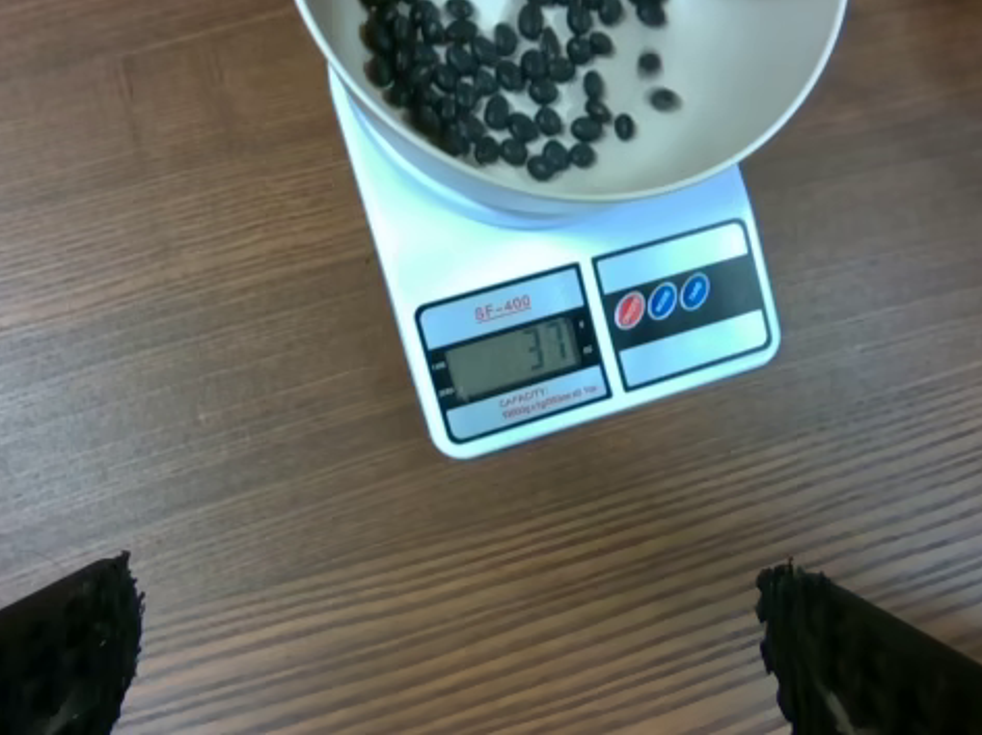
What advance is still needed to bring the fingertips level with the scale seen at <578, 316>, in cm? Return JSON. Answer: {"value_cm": 17.6}
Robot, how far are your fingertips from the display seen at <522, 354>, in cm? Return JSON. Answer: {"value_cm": 17.3}
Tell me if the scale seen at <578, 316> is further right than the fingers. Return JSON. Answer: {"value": true}
